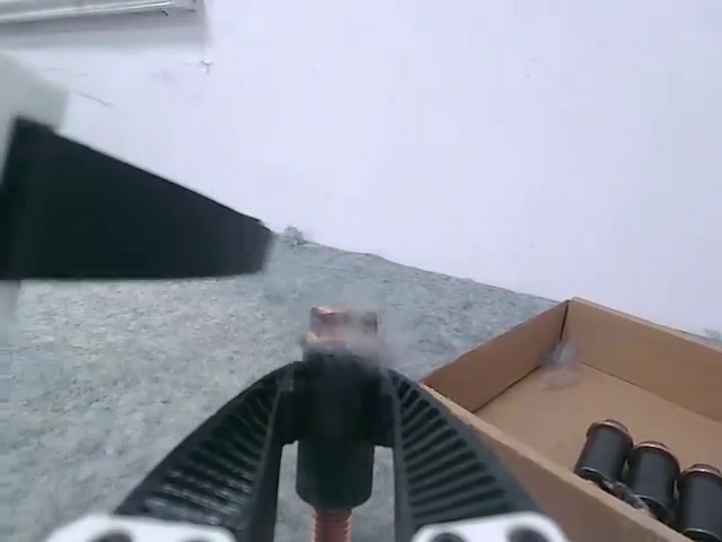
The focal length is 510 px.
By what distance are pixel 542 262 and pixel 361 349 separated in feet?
1.189

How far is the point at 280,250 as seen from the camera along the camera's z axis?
0.534 metres

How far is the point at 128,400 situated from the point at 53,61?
66.5 cm

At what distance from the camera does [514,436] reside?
0.857 ft

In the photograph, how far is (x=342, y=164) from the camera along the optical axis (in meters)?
0.522

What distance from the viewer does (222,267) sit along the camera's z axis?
0.101 m

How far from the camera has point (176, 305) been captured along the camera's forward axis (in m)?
0.393

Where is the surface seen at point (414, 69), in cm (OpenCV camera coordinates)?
(3.7, -18.1, 45.7)

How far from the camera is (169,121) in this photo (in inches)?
24.96

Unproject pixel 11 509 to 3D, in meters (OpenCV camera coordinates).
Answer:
(-0.146, 0.097, 0.204)

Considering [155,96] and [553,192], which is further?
[155,96]

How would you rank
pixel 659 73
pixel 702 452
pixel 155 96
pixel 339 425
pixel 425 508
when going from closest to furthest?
pixel 425 508 → pixel 339 425 → pixel 702 452 → pixel 659 73 → pixel 155 96

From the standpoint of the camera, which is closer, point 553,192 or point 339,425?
point 339,425

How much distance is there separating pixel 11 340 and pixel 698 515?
0.386 meters

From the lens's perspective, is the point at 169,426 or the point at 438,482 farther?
the point at 169,426

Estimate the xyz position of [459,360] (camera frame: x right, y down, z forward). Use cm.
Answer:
(4.4, 4.6, 26.1)

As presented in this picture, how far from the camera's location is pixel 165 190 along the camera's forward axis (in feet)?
0.276

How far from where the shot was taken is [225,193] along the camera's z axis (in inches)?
24.36

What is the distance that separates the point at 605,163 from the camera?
399mm

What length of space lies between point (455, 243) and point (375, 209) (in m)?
0.091

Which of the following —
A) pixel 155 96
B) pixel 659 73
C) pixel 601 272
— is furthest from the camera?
pixel 155 96

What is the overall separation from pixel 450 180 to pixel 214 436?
1.325 feet

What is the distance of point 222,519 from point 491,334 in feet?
1.038
